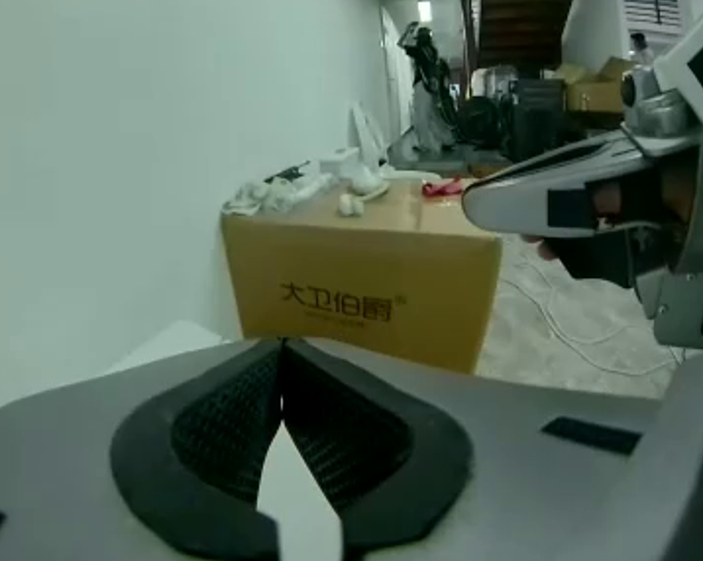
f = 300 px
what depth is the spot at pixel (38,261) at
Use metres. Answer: 0.38 m
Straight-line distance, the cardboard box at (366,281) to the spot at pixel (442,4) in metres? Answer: 5.04 m
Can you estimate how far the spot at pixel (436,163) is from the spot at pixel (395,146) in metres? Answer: 0.98 m
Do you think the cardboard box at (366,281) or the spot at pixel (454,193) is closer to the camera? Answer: The cardboard box at (366,281)
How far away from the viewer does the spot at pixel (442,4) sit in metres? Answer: 3.35 m
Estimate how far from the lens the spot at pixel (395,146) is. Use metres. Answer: 4.06 m
